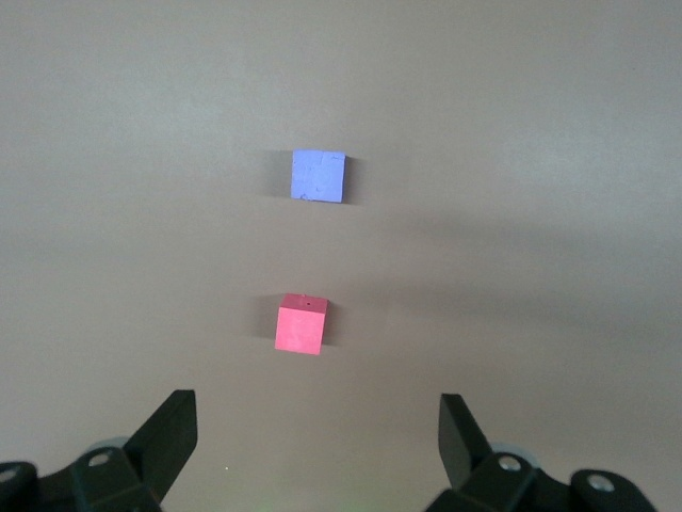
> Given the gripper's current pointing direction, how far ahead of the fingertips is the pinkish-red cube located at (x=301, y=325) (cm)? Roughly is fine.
Still 37 cm.
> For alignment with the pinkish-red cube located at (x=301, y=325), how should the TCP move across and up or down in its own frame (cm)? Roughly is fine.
Move the gripper 5 cm to the left and 6 cm down.
